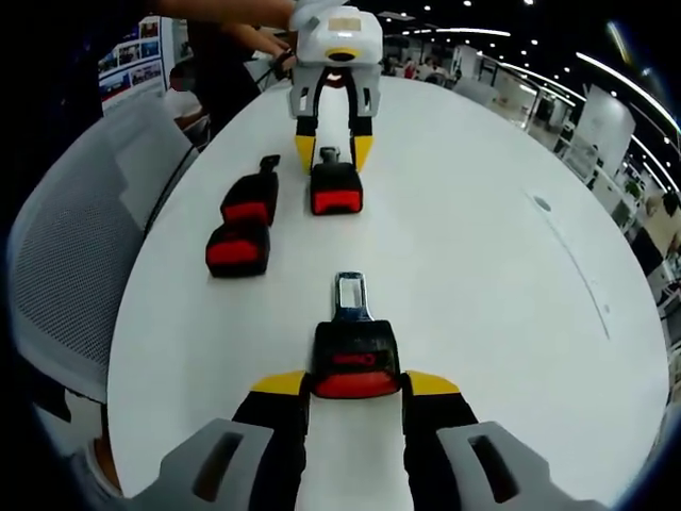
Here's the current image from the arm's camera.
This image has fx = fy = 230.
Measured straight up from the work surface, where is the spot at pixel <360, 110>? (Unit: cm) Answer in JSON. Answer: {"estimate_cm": 8.5}
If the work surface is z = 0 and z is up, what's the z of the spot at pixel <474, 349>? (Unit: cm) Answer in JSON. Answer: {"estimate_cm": 0.0}
